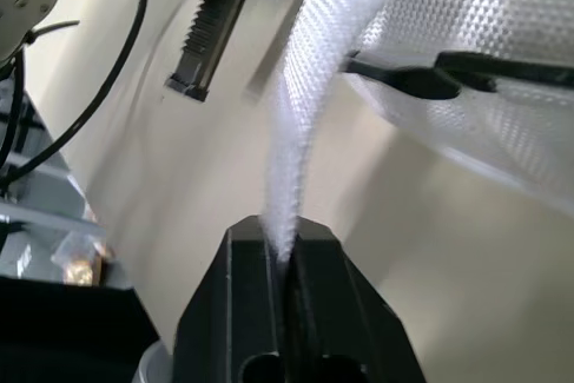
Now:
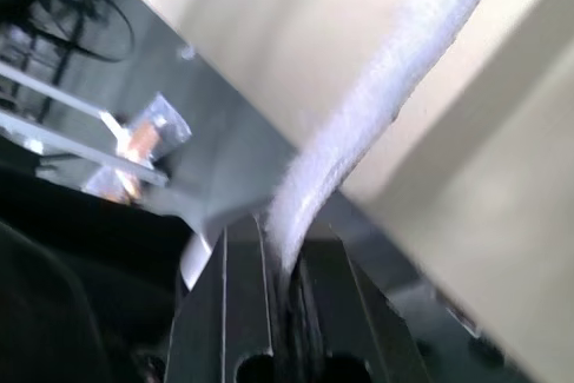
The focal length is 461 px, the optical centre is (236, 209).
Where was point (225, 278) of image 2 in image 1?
on the gripper
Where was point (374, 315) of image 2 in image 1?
on the gripper
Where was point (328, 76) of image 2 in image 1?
hidden
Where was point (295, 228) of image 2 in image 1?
moved
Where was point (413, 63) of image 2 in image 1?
moved
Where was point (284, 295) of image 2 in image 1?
on the gripper
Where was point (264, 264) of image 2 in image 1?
on the gripper
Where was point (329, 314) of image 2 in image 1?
on the gripper
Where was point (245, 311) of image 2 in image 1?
on the gripper
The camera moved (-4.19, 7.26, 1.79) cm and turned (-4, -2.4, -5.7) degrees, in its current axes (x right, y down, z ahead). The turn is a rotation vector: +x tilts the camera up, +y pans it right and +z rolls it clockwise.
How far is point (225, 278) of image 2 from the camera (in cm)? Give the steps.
Same point in image 1: it moves with the camera, so can't triangulate
Estimated depth ≈ 7.0 cm
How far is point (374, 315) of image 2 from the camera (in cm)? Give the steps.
Same point in image 1: it moves with the camera, so can't triangulate
Estimated depth ≈ 6.6 cm
